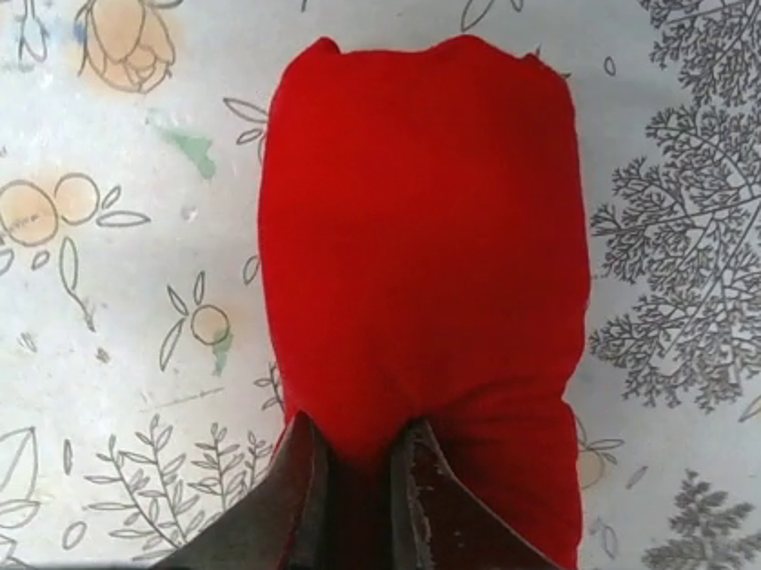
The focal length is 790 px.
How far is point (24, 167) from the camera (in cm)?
15.2
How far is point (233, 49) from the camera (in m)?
0.15
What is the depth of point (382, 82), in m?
0.12
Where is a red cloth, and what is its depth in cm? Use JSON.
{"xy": [424, 229], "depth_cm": 12.2}
